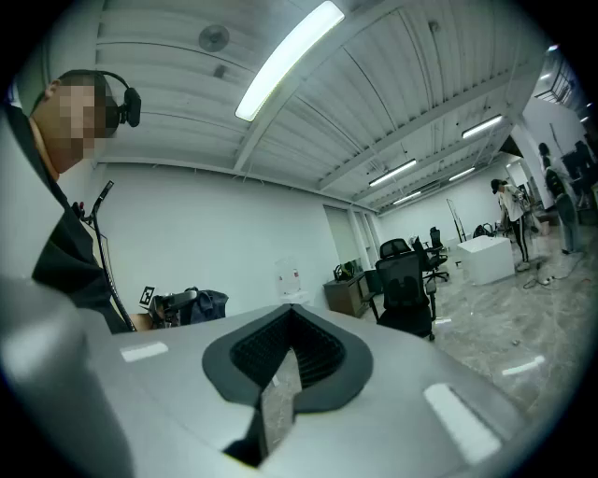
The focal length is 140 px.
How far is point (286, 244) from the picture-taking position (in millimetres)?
2384

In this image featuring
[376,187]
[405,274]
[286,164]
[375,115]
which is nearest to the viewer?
[405,274]

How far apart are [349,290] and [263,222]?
5.850 ft

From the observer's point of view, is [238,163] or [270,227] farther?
[270,227]

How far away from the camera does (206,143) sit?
5.105ft

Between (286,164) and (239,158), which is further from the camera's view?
(286,164)

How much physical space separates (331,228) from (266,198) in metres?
2.076

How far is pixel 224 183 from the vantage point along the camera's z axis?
6.604 feet

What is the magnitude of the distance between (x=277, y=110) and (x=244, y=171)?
1.098 metres

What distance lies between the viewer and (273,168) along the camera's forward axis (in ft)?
8.133

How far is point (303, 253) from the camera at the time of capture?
8.391 feet

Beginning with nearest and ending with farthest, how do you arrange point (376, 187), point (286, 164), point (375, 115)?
point (375, 115) < point (286, 164) < point (376, 187)

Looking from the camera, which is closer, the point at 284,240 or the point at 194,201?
the point at 194,201

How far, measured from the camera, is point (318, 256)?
2798mm

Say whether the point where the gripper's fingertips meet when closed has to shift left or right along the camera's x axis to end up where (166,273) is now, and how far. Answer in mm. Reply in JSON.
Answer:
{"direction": "left", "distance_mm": 1405}

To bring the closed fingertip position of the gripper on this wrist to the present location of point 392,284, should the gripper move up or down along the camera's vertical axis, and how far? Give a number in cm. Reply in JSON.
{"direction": "down", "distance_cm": 50.4}

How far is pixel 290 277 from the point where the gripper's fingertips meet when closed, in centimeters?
172.9

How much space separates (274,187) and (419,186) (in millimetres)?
5465

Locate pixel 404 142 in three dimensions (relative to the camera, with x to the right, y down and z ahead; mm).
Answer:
(2248, -1925, 2186)

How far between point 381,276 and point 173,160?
3.037 meters

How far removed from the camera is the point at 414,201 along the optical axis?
4.945m

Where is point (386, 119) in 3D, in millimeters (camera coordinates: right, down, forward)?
(1452, -1860, 1646)

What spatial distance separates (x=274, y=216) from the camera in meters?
2.430

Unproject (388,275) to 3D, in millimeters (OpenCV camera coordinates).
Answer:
(1069, 471, 1429)

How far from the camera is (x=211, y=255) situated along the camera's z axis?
1.596 meters

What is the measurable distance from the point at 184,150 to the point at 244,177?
1.005 metres

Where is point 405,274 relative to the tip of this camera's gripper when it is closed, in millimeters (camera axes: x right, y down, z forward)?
(1205, 373, 1187)
